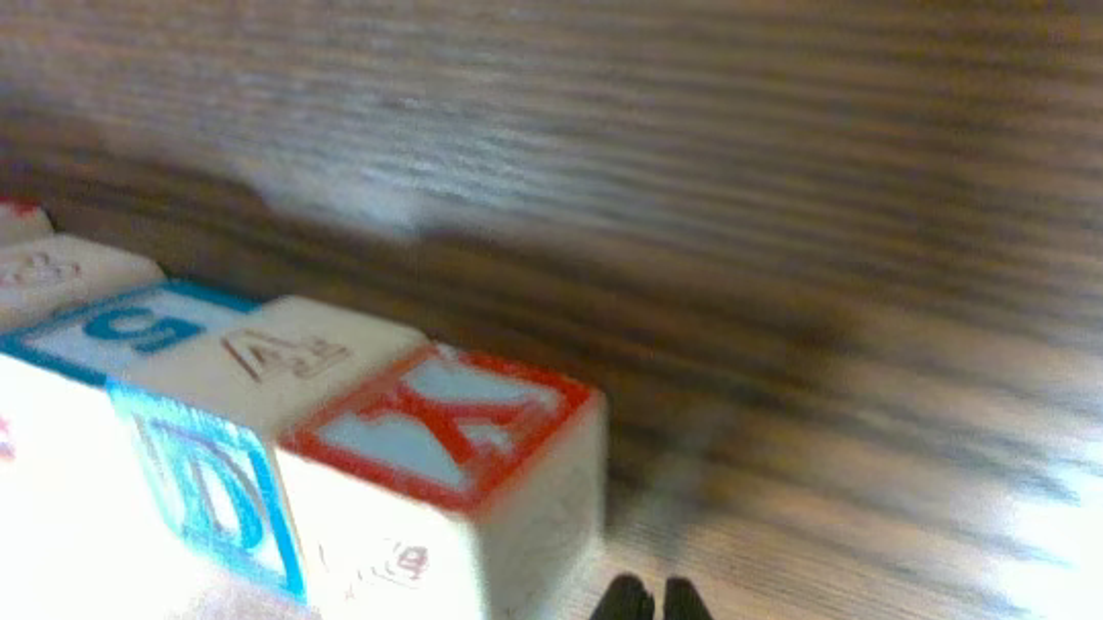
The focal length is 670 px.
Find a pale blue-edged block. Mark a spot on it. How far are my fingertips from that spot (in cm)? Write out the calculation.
Where the fingertips would meet: pixel (647, 610), depth ≈ 9.5 cm
Pale blue-edged block: pixel (211, 400), depth ≈ 8.4 cm
Ahead = object depth − fingertip depth = 8.4 − 9.5 = -1.1 cm
Right of the fingertips ≈ -5.5 cm
Down from the fingertips ≈ -3.1 cm
Distance = √(ahead² + right² + down²) = √((-1.1)² + (-5.5)² + (-3.1)²) = 6.4 cm
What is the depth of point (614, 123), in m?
0.076
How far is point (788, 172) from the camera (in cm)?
7.1
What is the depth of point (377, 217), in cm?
9.6
